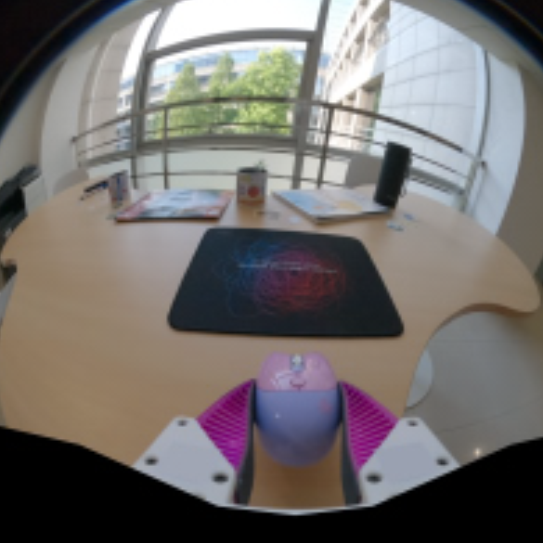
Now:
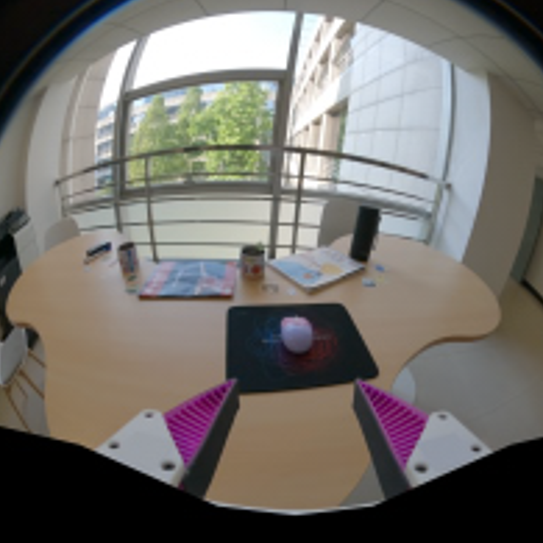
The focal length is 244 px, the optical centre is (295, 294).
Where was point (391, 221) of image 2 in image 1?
[422, 189]
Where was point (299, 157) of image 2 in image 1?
[327, 112]
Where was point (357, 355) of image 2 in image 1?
[373, 300]
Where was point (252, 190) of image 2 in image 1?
[275, 144]
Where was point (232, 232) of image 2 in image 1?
hidden
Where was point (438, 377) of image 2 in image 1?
[457, 364]
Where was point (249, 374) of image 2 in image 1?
[203, 304]
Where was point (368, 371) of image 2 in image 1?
[389, 327]
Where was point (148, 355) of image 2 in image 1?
[98, 275]
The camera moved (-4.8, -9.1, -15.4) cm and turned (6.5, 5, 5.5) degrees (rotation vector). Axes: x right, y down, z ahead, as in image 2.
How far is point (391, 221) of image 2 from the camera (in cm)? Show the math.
In image 1: (422, 189)
Lens distortion: too large to triangulate
Depth by eye ≈ 213.7 cm
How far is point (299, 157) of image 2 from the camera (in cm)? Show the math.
In image 1: (327, 112)
Lens distortion: too large to triangulate
Depth by eye ≈ 167.3 cm
